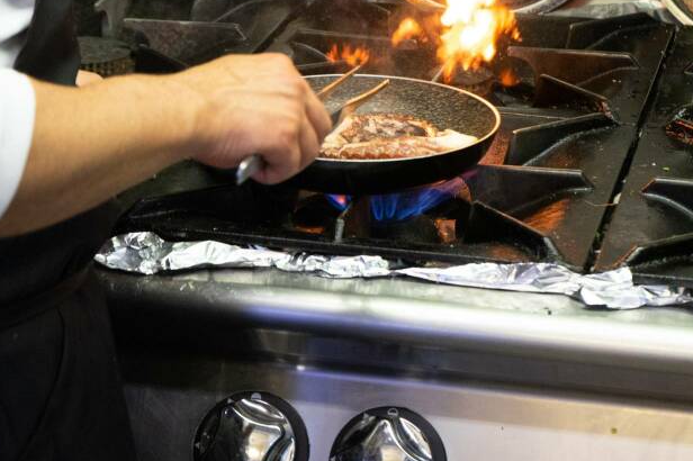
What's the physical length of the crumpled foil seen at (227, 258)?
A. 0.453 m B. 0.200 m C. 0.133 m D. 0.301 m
D
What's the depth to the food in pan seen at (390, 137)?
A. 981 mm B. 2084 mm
B
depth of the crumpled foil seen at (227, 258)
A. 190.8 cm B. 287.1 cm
A
